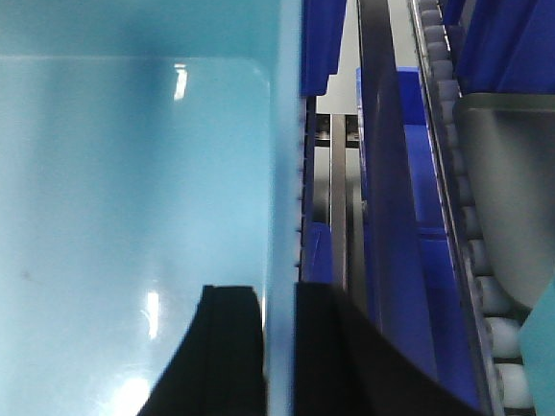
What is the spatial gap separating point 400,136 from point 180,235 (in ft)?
1.076

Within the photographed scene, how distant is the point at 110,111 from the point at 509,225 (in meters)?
0.339

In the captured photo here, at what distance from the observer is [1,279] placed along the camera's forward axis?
21.5cm

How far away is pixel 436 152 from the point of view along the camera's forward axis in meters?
0.482

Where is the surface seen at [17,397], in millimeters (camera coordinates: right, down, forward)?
(-116, 85, 216)

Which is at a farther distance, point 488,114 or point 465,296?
point 488,114

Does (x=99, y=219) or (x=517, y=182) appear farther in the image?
(x=517, y=182)

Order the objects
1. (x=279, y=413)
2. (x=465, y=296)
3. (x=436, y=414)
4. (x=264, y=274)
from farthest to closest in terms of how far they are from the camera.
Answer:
(x=465, y=296)
(x=264, y=274)
(x=279, y=413)
(x=436, y=414)

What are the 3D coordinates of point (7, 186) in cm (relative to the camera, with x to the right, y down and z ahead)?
(-12.5, -1.0, 21.8)

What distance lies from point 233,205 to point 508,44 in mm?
367

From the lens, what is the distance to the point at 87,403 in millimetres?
220

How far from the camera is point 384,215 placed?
0.408 metres

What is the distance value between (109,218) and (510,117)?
17.09 inches

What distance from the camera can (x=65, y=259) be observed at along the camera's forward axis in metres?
0.208

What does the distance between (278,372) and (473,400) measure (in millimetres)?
287

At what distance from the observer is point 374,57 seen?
22.16 inches

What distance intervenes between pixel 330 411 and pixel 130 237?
148mm

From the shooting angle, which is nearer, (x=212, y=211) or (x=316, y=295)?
(x=316, y=295)

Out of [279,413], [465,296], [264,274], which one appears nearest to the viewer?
[279,413]

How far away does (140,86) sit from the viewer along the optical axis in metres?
0.227

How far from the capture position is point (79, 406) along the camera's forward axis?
0.219m

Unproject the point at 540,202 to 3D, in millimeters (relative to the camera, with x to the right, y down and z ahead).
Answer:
(232, -5, 429)

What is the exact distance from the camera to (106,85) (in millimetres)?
223
